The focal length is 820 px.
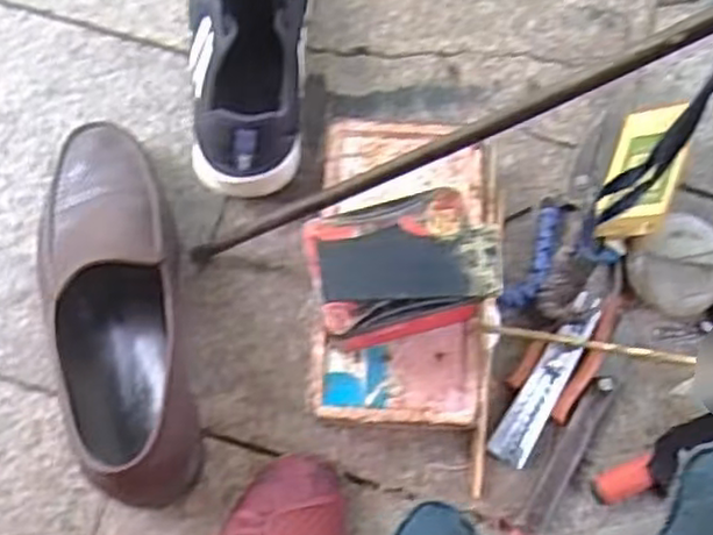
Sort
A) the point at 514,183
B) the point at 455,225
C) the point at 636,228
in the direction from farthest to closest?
the point at 514,183 > the point at 636,228 > the point at 455,225

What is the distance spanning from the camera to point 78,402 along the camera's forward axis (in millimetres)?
555

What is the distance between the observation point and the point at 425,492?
0.598 meters

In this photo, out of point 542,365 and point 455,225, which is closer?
point 455,225

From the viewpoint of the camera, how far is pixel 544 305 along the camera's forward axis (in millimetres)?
607

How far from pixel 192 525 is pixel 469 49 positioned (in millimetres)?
440

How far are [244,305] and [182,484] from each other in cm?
14.3

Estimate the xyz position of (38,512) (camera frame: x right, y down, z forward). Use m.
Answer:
(-0.226, 0.175, 0.597)

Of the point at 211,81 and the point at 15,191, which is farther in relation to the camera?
the point at 15,191

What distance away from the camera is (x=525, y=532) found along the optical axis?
58.1 cm

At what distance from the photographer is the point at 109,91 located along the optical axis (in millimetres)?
690

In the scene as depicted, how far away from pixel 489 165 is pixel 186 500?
1.089ft

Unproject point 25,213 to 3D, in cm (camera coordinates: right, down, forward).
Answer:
(-26.1, -4.3, 66.1)

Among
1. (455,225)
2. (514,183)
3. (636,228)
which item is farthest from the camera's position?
(514,183)

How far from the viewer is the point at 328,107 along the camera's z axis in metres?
0.683

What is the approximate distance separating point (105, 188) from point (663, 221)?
41.5 centimetres

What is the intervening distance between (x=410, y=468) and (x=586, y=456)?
0.130 metres

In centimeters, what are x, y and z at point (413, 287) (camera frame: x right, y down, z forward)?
(3.6, 1.3, 52.2)

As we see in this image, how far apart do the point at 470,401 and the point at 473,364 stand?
0.027 m

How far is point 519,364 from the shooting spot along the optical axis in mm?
612

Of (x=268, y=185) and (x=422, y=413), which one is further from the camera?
(x=268, y=185)

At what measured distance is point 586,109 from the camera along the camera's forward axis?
674 mm

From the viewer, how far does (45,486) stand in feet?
1.977
